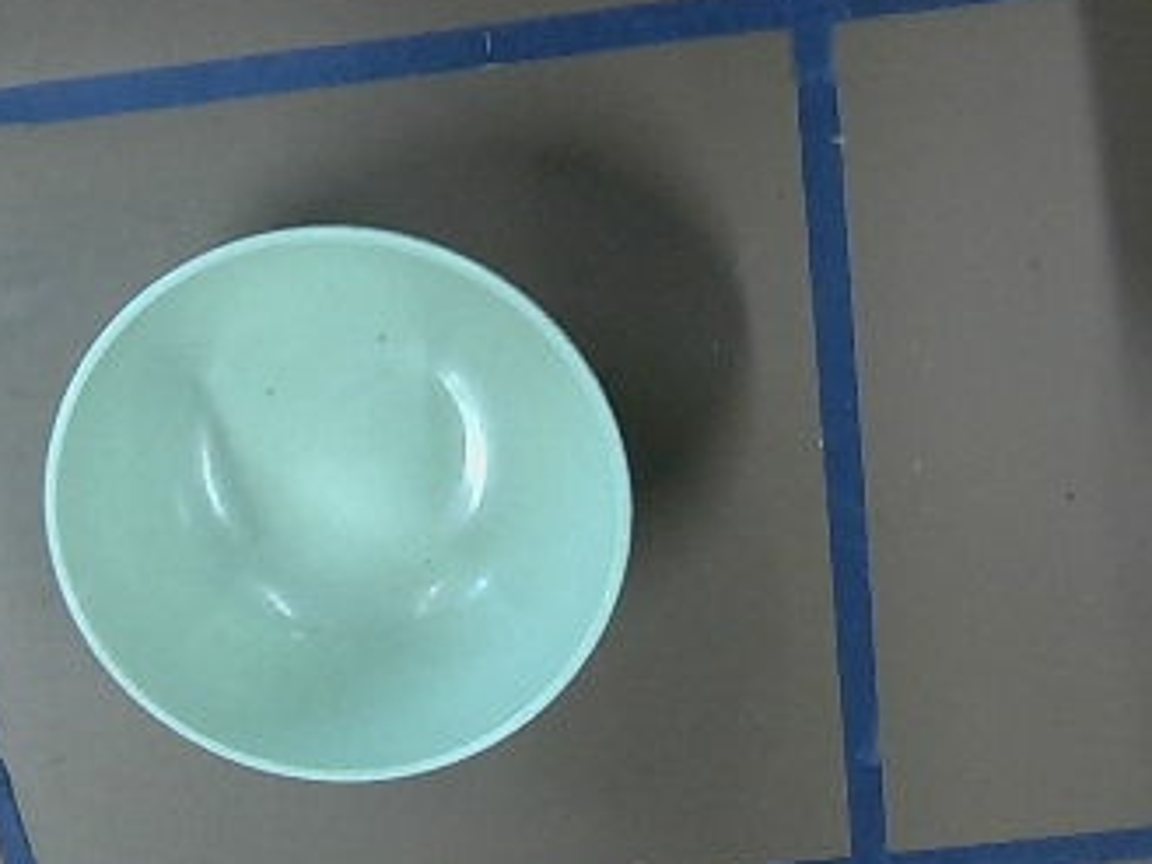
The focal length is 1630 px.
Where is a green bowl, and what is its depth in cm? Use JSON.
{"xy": [341, 505], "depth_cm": 42.9}
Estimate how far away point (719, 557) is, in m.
0.433
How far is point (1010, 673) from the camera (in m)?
0.439
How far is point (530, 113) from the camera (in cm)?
40.4
